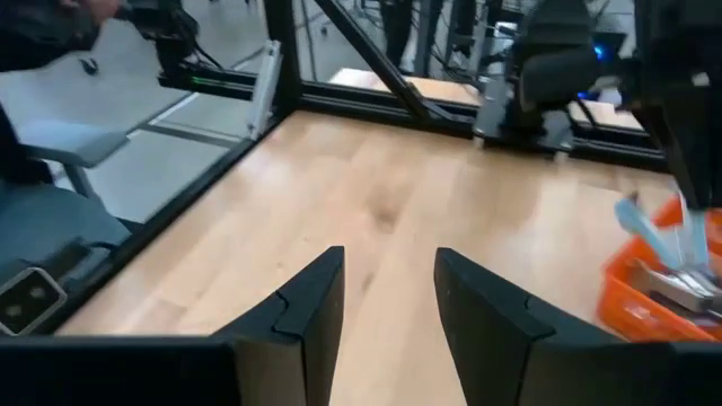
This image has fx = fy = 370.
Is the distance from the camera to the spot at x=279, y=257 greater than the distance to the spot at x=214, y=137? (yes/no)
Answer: no
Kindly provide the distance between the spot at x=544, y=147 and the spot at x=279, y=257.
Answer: 360 mm
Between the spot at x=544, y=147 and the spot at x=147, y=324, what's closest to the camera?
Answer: the spot at x=147, y=324
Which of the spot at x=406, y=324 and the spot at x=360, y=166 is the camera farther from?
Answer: the spot at x=360, y=166
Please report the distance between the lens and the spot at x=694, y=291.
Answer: 274 mm
